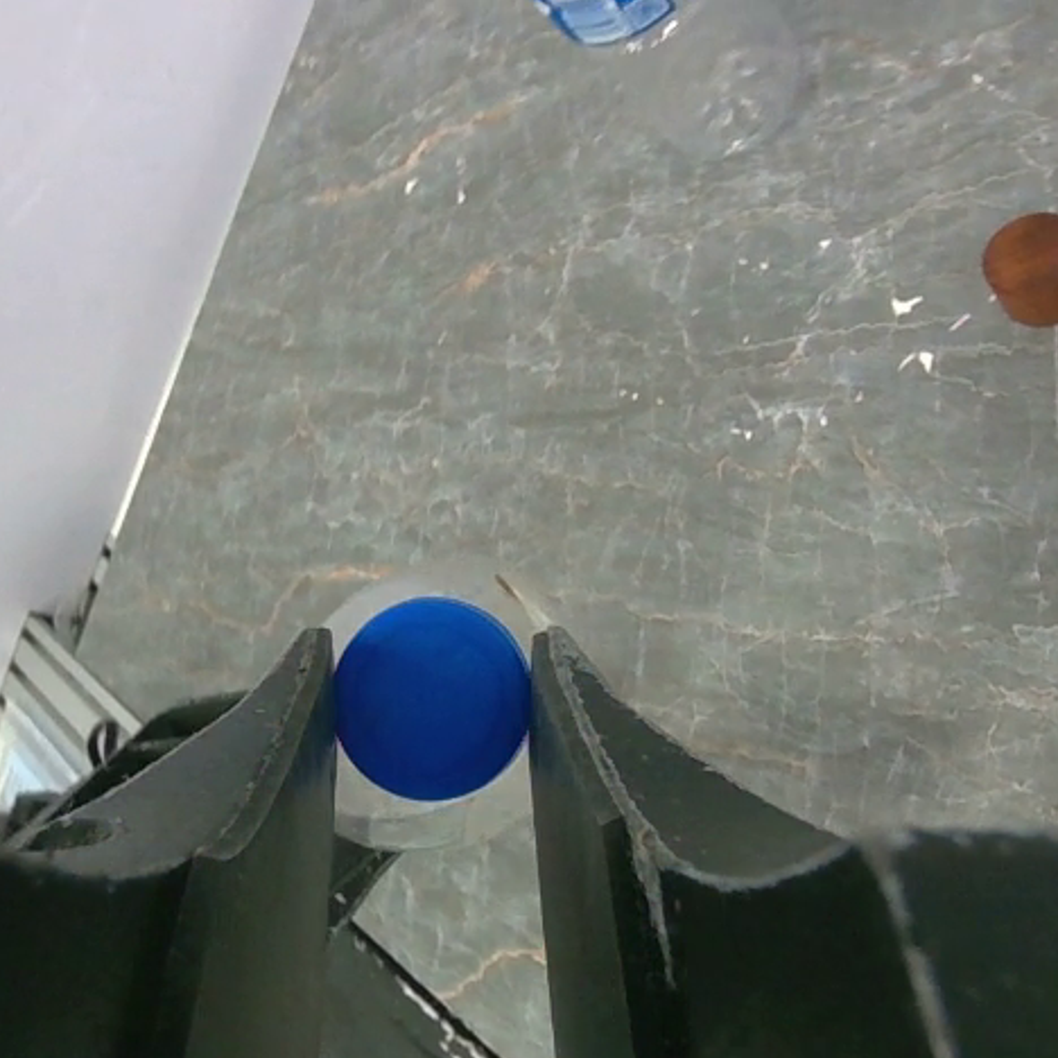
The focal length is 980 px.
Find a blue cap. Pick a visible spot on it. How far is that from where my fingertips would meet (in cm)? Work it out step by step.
Where the fingertips would meet: at (436, 649), depth ~ 15.0 cm
Blue cap: at (428, 681), depth ~ 13.6 cm
Ahead = object depth - fingertip depth = 13.6 - 15.0 = -1.4 cm
Right of the fingertips ~ -0.1 cm
Down from the fingertips ~ 0.3 cm
Distance = sqrt(ahead**2 + right**2 + down**2) = sqrt((-1.4)**2 + (-0.1)**2 + 0.3**2) = 1.4 cm
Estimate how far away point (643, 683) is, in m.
0.41
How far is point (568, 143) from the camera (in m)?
0.50
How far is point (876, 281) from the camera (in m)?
0.38
